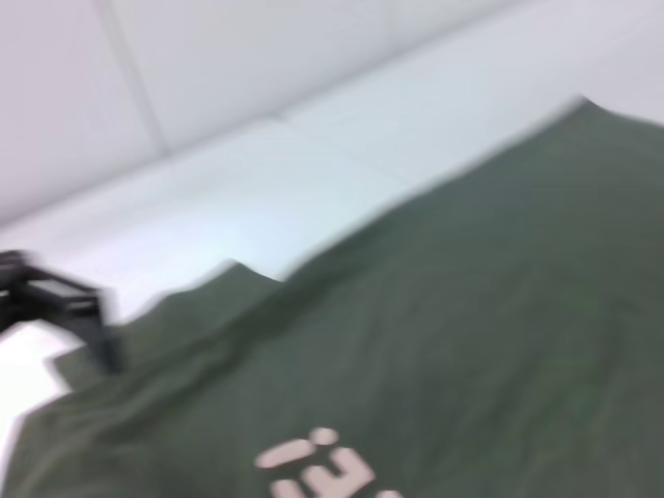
Need to know if the spot at pixel (247, 38) is further from the camera than the spot at pixel (84, 270).
yes
Which of the two, the spot at pixel (592, 336) or the spot at pixel (390, 142), is further from the camera?
spot at pixel (390, 142)
From where this photo was taken, how far away is the spot at pixel (27, 54), in mm? Digits only.
693
Distance of the spot at pixel (522, 97) from the lens, in mm? Digits only.
778
In the actual world, the spot at pixel (27, 54) is how far from the spot at pixel (390, 142), in mm? Digits only.
414
Could you work out the distance between the spot at pixel (445, 224) and the spot at pixel (522, 97), in mm? Digits only.
287
What depth would a depth sensor at the camera report for the spot at pixel (445, 224), in mm? Digits only.
580
What's the length of the vector from the spot at pixel (84, 270) to the spot at pixel (247, 38), in mm? Digits only.
373
